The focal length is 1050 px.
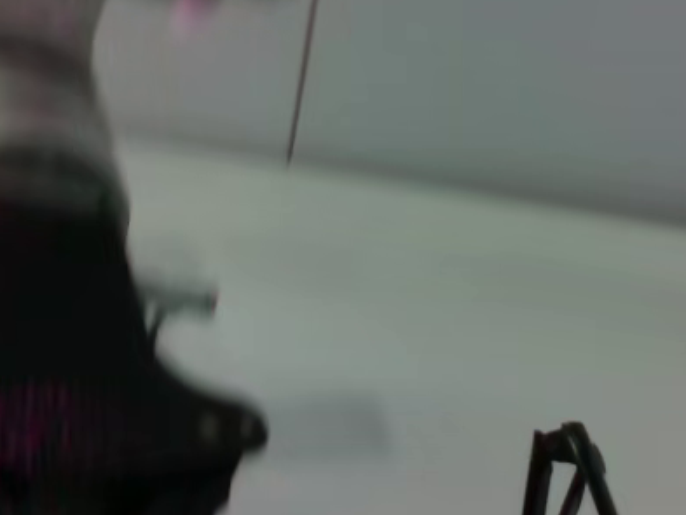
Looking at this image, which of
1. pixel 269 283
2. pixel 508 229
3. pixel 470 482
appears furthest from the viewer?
pixel 508 229

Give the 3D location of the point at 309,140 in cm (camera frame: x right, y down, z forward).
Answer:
(-2.1, -7.4, 66.9)

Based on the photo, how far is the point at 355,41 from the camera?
2.087 feet

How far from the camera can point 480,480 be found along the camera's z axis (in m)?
0.434

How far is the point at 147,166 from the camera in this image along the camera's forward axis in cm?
62.0

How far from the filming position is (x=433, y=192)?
2.242 feet

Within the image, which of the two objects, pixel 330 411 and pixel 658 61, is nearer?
pixel 330 411

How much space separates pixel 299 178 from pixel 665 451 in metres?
0.281

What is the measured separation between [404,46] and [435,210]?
104 millimetres

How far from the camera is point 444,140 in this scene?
2.228 ft

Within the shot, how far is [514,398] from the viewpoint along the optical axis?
1.619ft

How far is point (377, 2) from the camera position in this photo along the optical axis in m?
0.625

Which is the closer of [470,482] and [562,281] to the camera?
[470,482]

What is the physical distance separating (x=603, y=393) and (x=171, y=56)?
316 mm

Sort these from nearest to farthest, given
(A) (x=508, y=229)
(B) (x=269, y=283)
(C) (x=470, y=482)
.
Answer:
(C) (x=470, y=482) < (B) (x=269, y=283) < (A) (x=508, y=229)

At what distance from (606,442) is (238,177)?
0.903 ft

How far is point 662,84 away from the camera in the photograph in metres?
0.674

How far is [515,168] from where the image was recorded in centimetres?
69.7

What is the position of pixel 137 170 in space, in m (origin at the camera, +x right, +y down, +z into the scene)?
(-0.117, -0.050, 0.612)

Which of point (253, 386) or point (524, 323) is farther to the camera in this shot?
point (524, 323)

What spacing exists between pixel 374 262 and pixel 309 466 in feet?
0.598

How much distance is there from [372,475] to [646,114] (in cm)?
37.1

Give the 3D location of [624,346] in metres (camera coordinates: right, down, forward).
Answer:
(0.152, 0.048, 0.563)
